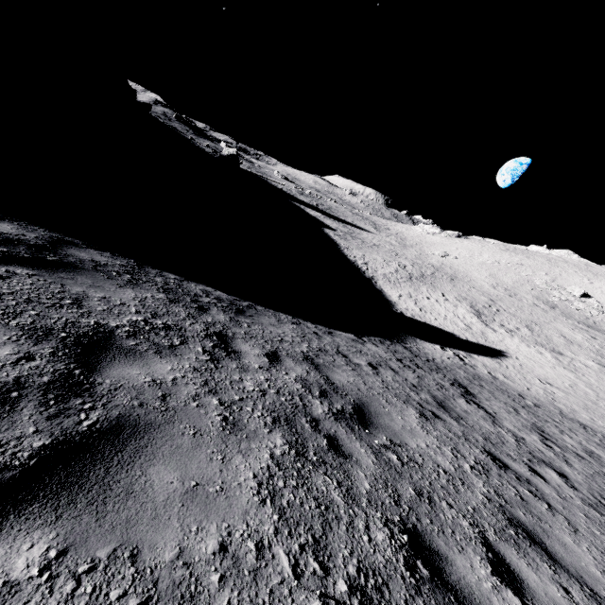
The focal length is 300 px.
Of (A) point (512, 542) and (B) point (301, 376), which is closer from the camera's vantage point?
(A) point (512, 542)

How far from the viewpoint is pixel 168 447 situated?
8.46 ft

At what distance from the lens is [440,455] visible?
5.00 meters

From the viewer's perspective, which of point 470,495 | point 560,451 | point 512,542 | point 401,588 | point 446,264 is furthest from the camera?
point 446,264

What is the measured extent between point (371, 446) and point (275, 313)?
240 inches

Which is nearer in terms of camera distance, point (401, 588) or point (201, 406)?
point (401, 588)

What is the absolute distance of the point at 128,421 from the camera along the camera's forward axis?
264cm

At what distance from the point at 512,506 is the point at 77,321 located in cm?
645

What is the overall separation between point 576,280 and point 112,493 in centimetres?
7093

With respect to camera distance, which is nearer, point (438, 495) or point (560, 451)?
point (438, 495)

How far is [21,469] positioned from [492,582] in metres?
4.01

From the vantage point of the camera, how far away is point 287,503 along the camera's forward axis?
8.57 feet

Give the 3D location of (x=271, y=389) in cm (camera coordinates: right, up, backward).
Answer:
(-46, -130, -448)

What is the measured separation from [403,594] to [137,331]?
4.09 m

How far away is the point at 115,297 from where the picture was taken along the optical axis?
499 cm

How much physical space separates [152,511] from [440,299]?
35.2 metres

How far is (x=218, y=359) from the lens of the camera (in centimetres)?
463

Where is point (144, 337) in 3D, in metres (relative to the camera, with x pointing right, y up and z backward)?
(-2.16, -0.48, -4.13)

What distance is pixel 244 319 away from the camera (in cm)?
739

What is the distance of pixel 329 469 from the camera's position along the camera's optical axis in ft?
10.9

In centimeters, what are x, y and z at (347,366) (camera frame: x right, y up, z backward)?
(114, -162, -770)

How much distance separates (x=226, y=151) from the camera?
246ft

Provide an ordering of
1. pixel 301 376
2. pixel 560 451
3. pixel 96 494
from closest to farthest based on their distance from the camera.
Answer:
pixel 96 494, pixel 301 376, pixel 560 451
